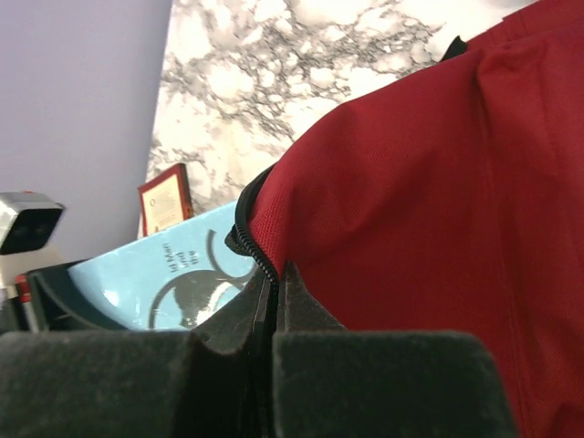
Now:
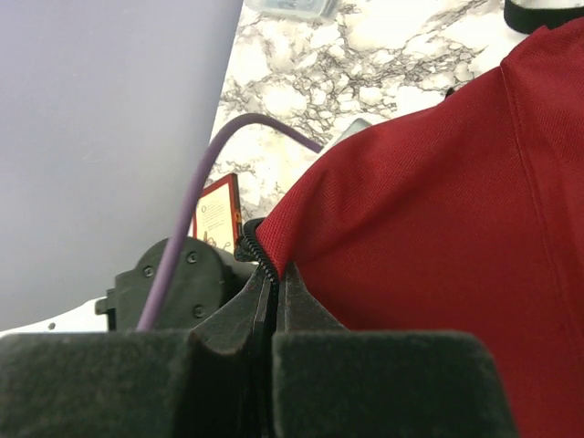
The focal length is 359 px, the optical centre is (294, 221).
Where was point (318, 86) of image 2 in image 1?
[265, 65]
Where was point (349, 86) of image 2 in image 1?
[298, 66]
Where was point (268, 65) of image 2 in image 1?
[210, 40]
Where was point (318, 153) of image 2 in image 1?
[269, 142]
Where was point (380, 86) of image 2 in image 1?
[332, 67]
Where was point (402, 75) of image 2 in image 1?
[355, 55]
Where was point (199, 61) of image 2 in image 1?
[133, 36]
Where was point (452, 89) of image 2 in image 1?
[409, 72]
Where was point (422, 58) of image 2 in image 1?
[375, 36]
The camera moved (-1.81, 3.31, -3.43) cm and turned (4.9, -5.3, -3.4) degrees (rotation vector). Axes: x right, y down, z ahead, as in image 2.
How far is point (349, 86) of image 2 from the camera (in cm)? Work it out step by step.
In image 1: (298, 66)
Lens distortion: small
With the camera's turn undone = (298, 66) rotated by (-4.9, 5.3, 3.4) degrees = (339, 102)
Disparity in y = 102 - 86 = 16 px
Pixels from centre = 102 - 221 = -119 px
Depth = (focal length * move down - pixels from centre * move ahead) / disparity = (359 * 3.31 - (-119) * (-3.43)) / 16 = (1188.29 - 408.17) / 16 = 780.12 / 16 = 48.8 cm
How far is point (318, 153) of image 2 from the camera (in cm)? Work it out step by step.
In image 1: (269, 142)
Lens distortion: small
With the camera's turn undone = (269, 142) rotated by (-4.9, 5.3, 3.4) degrees = (306, 173)
Disparity in y = 173 - 153 = 20 px
Pixels from centre = 173 - 221 = -48 px
Depth = (focal length * move down - pixels from centre * move ahead) / disparity = (359 * 3.31 - (-48) * (-3.43)) / 20 = (1188.29 - 164.64) / 20 = 1023.65 / 20 = 51.2 cm
